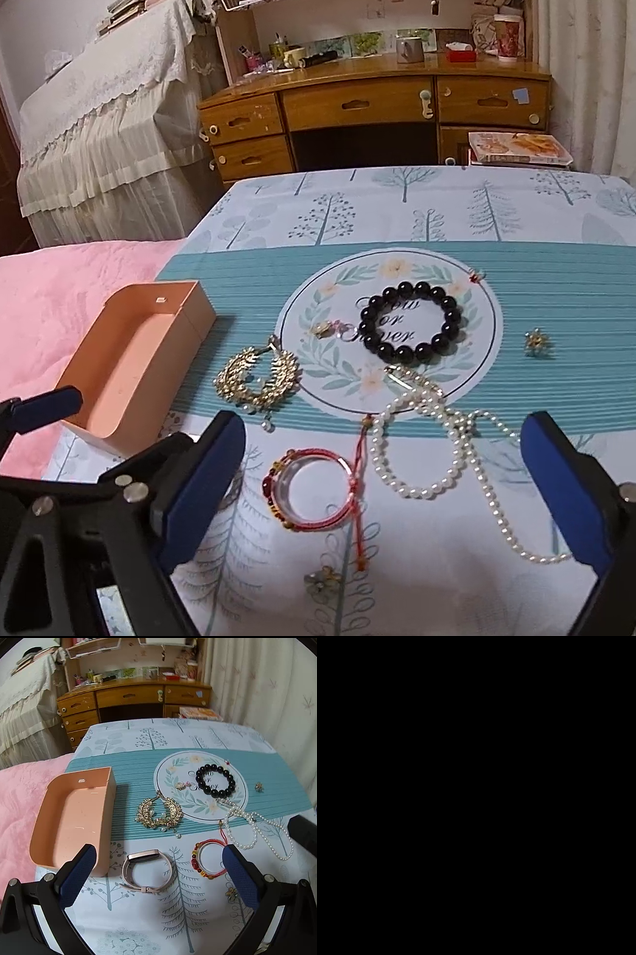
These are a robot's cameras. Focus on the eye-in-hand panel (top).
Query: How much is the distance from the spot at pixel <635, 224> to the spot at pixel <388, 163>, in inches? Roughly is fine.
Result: 38 in
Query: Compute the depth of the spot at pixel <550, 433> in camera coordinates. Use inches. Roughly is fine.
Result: 3 in
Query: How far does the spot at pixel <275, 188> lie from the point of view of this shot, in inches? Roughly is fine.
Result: 23 in
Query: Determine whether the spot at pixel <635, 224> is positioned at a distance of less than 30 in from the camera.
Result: yes
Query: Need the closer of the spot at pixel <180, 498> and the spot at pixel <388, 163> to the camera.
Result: the spot at pixel <180, 498>
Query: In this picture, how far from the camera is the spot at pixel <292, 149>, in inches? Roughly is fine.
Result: 48 in
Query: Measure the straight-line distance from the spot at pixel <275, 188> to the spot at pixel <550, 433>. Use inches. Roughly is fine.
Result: 23 in
